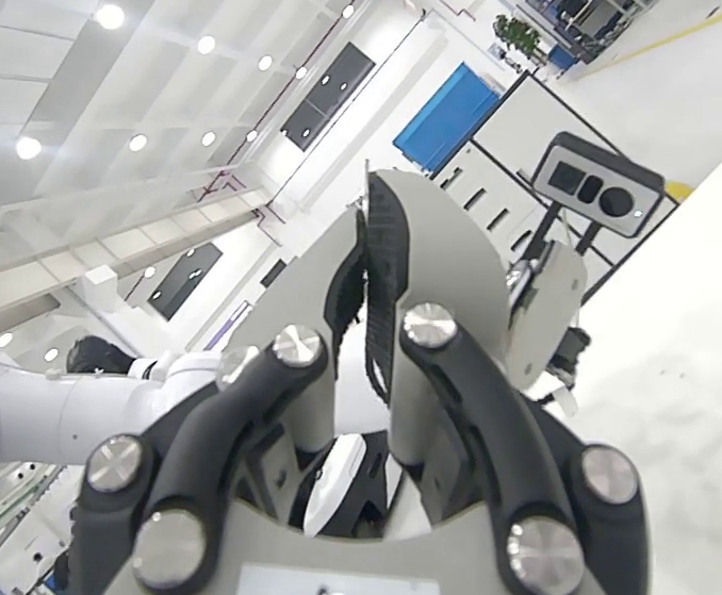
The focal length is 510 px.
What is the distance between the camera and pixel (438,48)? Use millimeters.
Pixel (438,48) sits about 5915 millimeters away.

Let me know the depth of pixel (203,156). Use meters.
The depth is 6.306 meters.

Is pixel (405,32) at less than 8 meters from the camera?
Yes.

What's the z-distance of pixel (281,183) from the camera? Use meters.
Maybe 6.450 meters.

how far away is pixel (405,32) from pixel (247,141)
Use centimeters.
Estimated: 245.1 centimeters.

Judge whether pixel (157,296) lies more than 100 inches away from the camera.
Yes.

